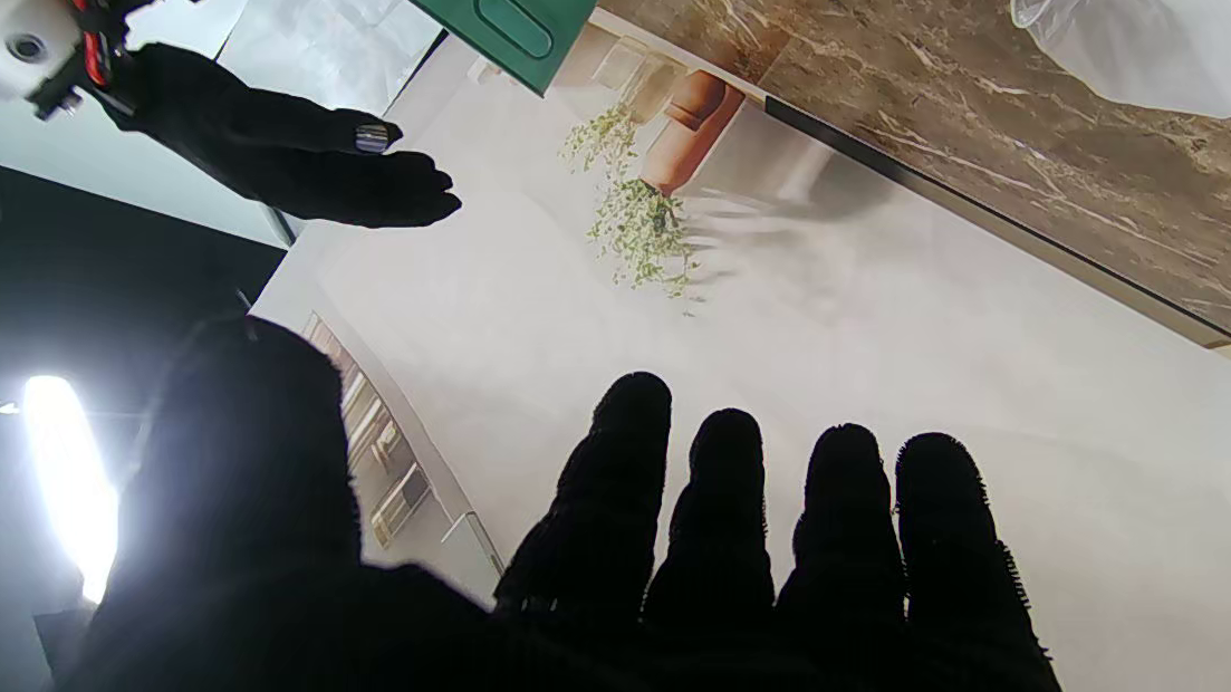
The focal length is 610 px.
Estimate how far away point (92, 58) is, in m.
0.281
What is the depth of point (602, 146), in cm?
84.2
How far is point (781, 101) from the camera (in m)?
0.615
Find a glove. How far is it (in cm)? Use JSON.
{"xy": [289, 152], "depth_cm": 34.2}
